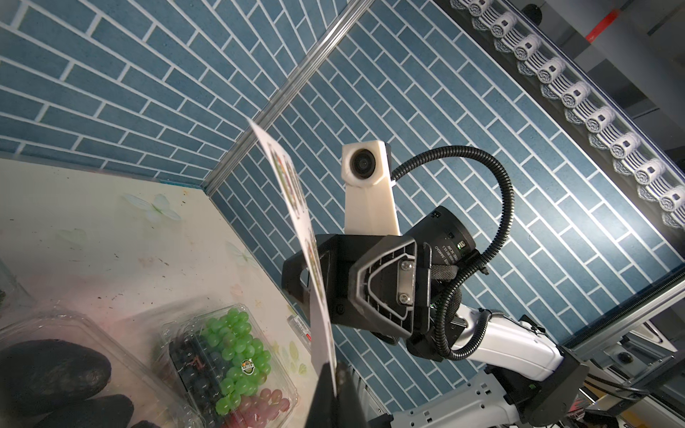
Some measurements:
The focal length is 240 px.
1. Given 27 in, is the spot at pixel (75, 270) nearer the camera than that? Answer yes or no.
yes
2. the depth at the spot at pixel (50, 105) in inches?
15.0 in, roughly.
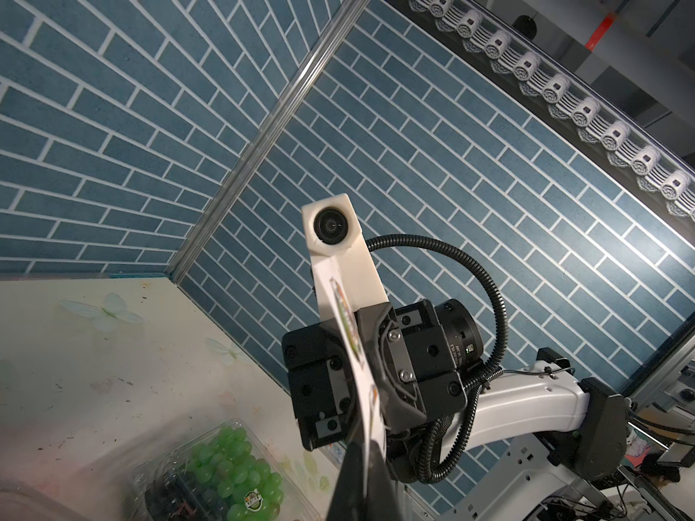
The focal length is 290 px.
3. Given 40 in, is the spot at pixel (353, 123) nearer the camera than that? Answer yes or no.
yes
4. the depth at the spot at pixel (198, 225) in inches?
29.6 in, roughly.
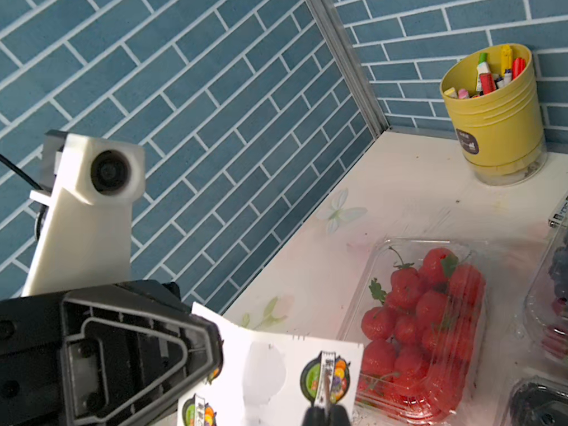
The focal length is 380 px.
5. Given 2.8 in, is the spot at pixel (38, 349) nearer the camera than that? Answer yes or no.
no
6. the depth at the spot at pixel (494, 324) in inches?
16.7 in, roughly.
